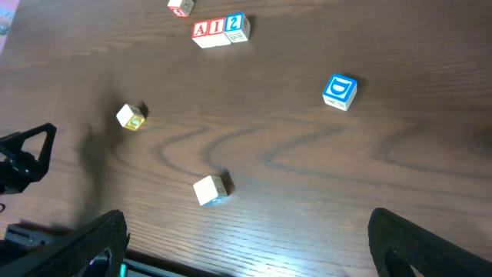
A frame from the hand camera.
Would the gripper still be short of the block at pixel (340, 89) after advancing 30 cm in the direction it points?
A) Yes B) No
B)

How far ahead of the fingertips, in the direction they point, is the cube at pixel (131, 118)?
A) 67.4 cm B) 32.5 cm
B)

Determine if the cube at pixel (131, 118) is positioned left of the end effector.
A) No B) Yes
B)

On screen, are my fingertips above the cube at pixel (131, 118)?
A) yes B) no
B)

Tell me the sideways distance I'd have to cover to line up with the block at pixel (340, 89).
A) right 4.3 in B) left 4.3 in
A)

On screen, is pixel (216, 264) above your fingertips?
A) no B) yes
A)

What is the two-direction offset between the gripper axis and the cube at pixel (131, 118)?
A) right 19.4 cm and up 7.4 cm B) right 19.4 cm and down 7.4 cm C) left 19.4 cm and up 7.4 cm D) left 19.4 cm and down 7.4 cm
D)

